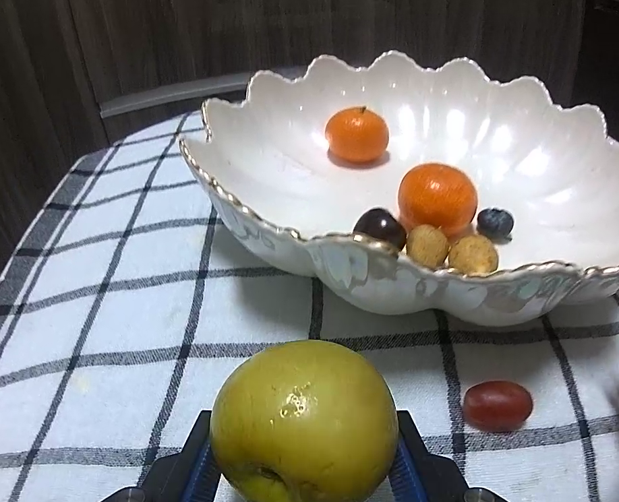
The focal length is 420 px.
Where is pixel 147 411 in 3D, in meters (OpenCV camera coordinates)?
(-0.070, 0.067, 0.159)

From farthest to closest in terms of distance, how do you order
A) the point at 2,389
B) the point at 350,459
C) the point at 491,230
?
the point at 491,230 > the point at 2,389 > the point at 350,459

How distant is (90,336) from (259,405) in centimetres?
15.0

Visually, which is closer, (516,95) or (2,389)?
(2,389)

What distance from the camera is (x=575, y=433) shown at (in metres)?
0.136

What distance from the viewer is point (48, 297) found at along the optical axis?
0.216m

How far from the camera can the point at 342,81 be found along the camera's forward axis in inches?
12.77

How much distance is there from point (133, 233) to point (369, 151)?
0.171m

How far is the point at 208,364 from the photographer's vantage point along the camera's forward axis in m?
0.178

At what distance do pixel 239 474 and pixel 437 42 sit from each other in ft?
2.696

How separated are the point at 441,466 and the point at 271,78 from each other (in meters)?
0.288

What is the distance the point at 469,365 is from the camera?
17.0 cm

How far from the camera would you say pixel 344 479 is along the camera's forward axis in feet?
0.257

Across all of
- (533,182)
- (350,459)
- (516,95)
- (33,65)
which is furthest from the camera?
(33,65)

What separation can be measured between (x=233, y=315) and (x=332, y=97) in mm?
206

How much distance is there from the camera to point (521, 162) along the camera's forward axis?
0.931ft

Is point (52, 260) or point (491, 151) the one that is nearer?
point (52, 260)

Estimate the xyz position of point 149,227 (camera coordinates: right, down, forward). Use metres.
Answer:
(-0.106, -0.018, 0.262)

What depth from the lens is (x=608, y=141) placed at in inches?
8.91

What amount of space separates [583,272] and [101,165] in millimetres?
375

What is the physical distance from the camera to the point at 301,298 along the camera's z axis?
0.681ft

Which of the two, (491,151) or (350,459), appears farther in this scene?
(491,151)

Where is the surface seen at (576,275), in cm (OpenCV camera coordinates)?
(8.8, 0.5, 11.7)
